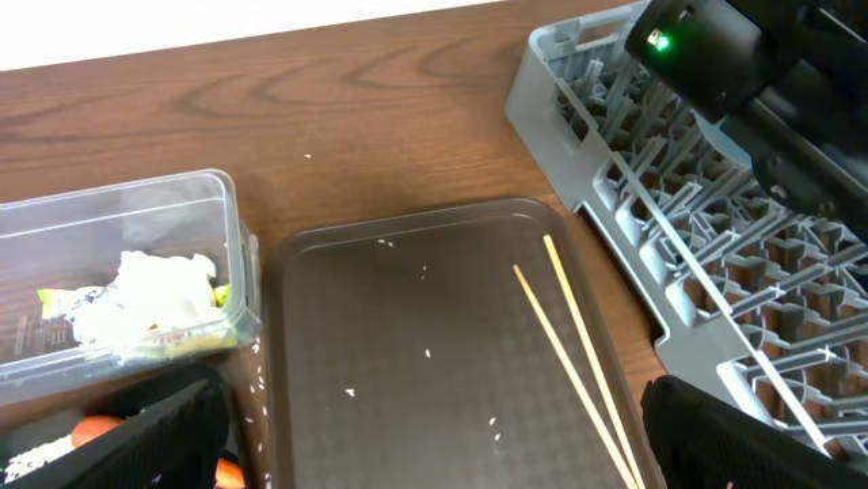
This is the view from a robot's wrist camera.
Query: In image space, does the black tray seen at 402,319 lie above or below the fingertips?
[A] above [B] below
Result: A
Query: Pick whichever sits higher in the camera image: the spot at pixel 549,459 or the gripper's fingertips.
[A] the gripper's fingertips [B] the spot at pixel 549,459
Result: A
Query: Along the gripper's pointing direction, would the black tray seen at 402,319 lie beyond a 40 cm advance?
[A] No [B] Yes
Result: A
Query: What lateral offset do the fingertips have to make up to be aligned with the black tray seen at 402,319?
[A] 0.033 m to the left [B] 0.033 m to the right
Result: A
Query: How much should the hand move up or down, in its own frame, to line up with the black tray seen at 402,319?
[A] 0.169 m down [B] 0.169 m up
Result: A
